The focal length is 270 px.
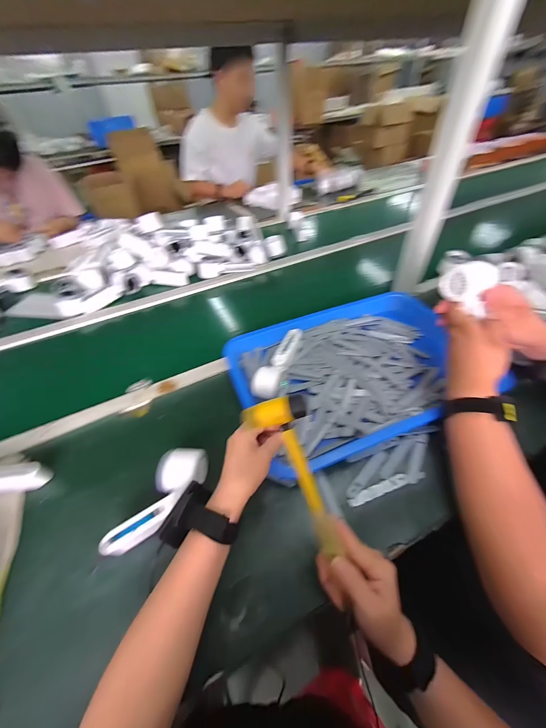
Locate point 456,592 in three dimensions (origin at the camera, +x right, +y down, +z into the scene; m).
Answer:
(0.290, 0.361, 0.423)

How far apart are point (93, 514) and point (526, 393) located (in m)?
0.83

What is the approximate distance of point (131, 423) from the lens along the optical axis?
0.49 m

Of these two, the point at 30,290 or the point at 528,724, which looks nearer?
the point at 528,724

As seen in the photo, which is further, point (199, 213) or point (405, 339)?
point (199, 213)

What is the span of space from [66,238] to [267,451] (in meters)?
1.28

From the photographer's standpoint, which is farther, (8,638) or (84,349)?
(84,349)

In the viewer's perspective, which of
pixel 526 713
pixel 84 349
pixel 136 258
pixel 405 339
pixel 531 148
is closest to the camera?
pixel 526 713

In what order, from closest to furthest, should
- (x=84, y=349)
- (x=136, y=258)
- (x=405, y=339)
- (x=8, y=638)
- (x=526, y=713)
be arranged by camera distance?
1. (x=8, y=638)
2. (x=526, y=713)
3. (x=405, y=339)
4. (x=136, y=258)
5. (x=84, y=349)

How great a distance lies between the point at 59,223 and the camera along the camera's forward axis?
1.26m

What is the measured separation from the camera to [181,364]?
1.46 metres

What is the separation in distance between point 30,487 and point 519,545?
0.69 m

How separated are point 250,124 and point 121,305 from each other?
1270mm

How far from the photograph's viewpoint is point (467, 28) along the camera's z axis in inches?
15.73

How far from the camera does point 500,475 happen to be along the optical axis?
0.34m

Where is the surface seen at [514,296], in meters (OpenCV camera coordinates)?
(0.382, -0.107, 0.424)

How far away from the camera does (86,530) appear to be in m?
0.40

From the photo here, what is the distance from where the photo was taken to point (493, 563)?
1.064ft

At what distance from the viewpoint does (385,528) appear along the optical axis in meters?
0.37

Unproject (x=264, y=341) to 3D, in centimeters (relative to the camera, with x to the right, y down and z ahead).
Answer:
(-1.9, -5.0, 60.6)

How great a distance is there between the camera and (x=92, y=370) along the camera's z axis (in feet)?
3.61

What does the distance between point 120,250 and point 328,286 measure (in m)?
0.70

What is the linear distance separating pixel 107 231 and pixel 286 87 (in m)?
0.86
